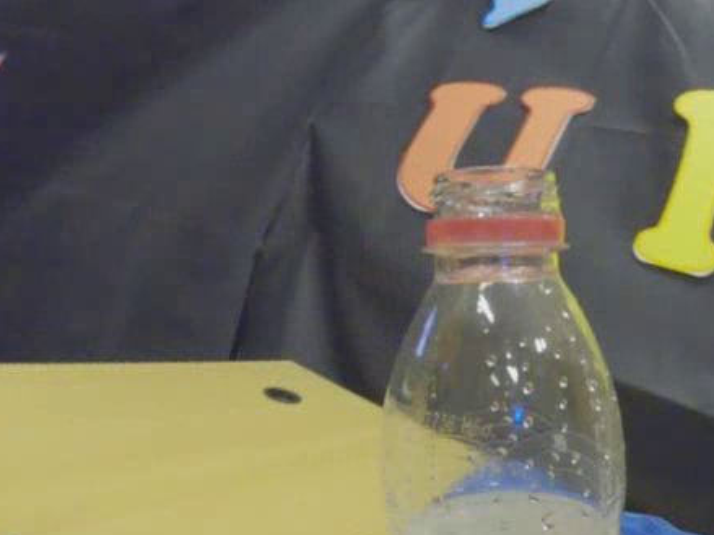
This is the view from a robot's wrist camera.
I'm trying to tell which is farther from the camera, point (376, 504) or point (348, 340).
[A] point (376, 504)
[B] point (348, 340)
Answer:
B
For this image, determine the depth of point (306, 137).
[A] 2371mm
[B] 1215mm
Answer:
B
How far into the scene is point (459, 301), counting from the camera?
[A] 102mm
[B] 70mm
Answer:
A
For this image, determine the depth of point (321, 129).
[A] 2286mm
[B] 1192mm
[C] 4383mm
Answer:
B
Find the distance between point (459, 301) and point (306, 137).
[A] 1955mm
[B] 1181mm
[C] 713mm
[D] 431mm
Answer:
B
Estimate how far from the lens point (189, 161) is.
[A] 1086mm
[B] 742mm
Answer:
A
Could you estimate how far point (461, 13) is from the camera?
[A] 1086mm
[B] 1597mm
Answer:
A
